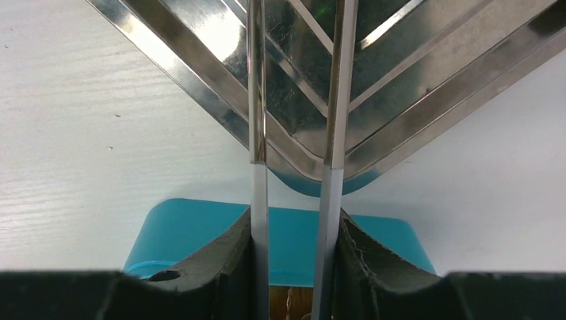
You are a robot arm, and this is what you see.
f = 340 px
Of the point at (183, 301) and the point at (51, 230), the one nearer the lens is the point at (183, 301).
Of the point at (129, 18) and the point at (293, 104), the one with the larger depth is the point at (293, 104).
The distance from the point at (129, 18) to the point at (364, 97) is 119 mm.
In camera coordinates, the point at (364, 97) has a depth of 185 mm.
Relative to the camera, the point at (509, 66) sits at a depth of 170 mm.
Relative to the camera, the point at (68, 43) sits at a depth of 167 mm.
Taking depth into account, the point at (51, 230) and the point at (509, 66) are 285 mm apart.
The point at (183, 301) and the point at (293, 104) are 150 mm apart.
